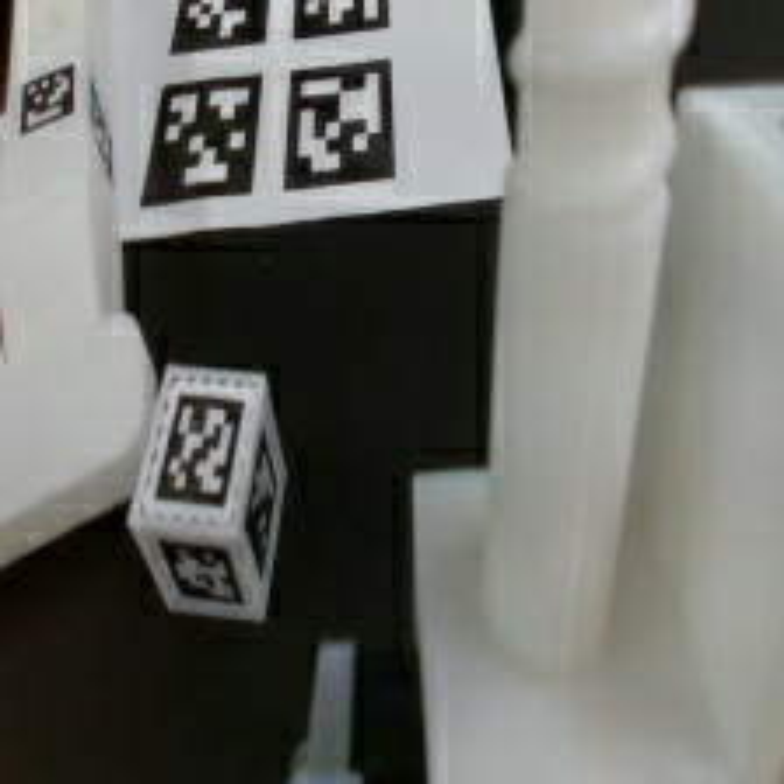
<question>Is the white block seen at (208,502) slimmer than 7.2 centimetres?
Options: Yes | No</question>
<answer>Yes</answer>
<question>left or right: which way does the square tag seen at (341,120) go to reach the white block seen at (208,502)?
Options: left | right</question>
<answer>left</answer>
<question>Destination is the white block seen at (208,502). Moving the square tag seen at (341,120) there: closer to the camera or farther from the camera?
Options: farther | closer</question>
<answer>closer</answer>
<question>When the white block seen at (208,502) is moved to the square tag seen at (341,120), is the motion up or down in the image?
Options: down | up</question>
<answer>up</answer>
